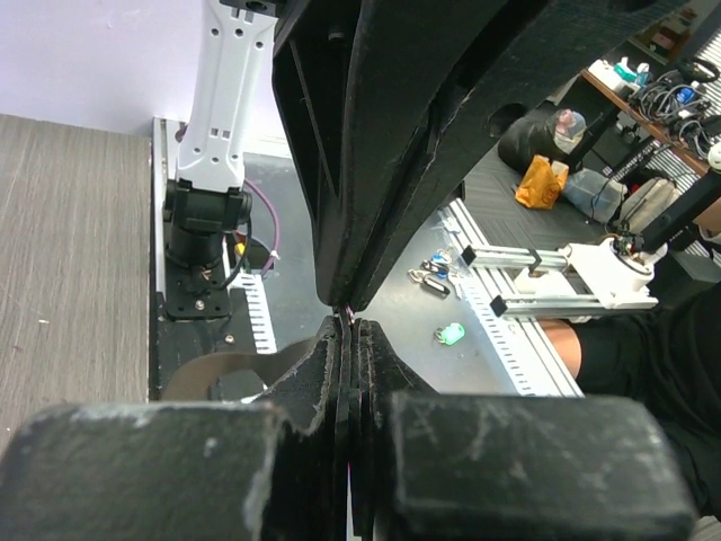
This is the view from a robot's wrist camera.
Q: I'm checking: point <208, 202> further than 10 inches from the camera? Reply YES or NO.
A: YES.
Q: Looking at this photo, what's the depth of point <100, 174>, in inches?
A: 24 inches, roughly.
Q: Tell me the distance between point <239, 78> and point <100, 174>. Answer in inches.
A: Approximately 14 inches.
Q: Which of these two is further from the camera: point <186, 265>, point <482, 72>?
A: I'd go with point <186, 265>.
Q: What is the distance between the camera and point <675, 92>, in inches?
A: 98 inches.
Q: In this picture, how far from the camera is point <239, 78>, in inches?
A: The depth is 15 inches.
